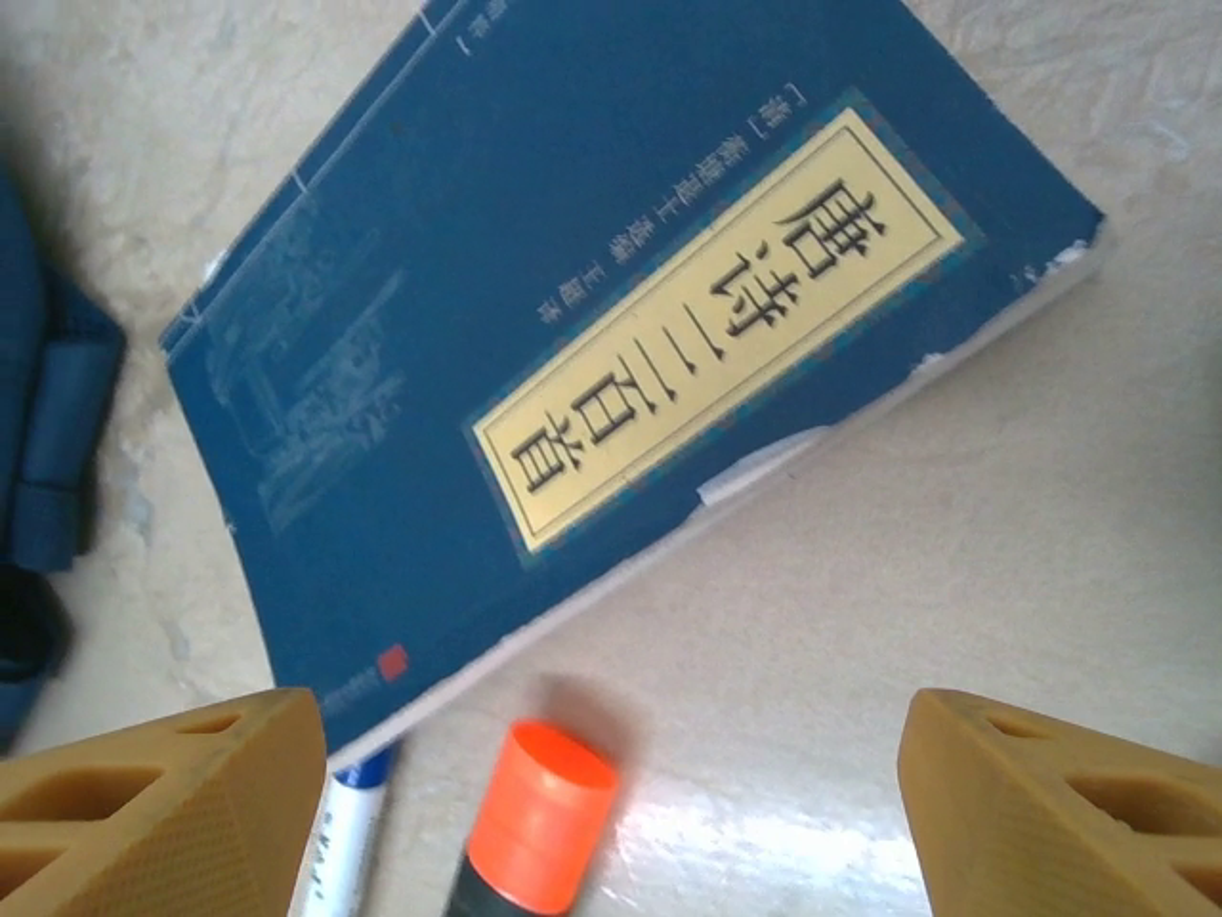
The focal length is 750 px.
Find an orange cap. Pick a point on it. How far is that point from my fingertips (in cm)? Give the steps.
Where the fingertips would meet: pixel (612, 725), depth ~ 9.4 cm
Orange cap: pixel (548, 797), depth ~ 15.3 cm
Forward = object depth - fingertip depth = 15.3 - 9.4 = 5.9 cm
Right of the fingertips ~ -1.2 cm
Down from the fingertips ~ 3.6 cm
Total distance = sqrt(forward**2 + right**2 + down**2) = sqrt(5.9**2 + (-1.2)**2 + 3.6**2) = 7.0 cm
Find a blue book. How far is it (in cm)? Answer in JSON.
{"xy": [600, 253], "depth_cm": 14.4}
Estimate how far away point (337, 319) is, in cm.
17.6
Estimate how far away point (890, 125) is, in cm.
12.0
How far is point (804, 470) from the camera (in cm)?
14.2
